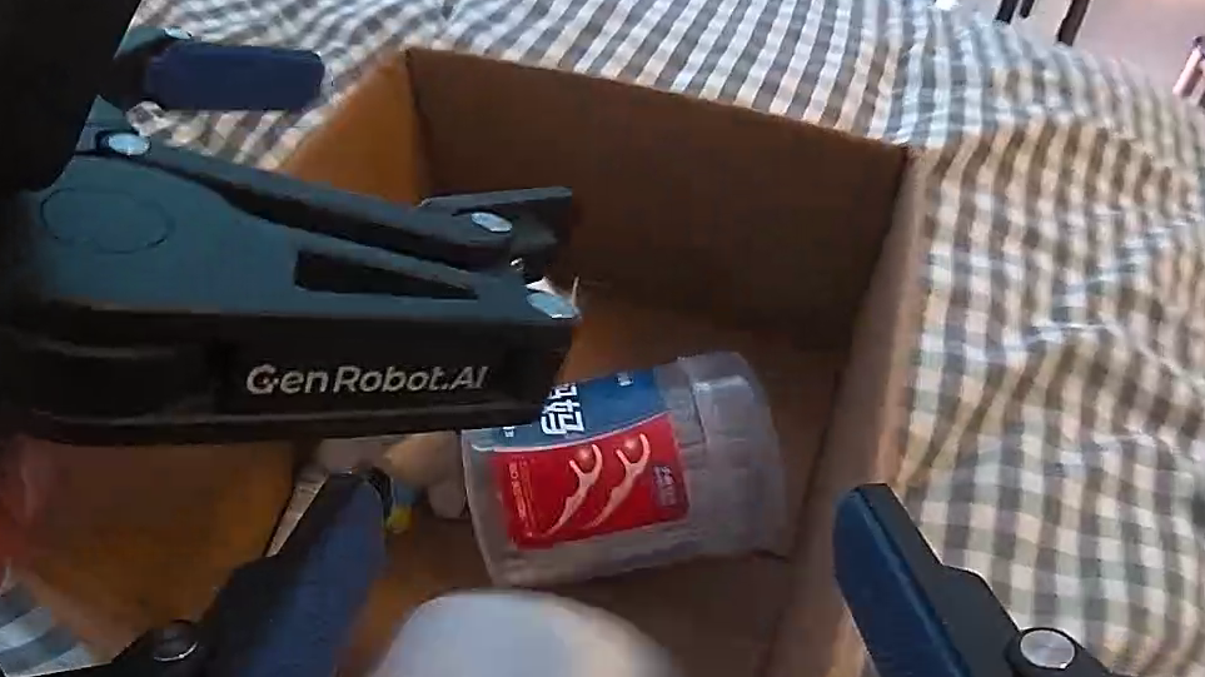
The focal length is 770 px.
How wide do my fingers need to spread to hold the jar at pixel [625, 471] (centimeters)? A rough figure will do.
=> approx. 6 cm
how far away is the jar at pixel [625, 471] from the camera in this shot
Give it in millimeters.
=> approx. 209 mm
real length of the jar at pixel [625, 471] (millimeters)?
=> approx. 89 mm
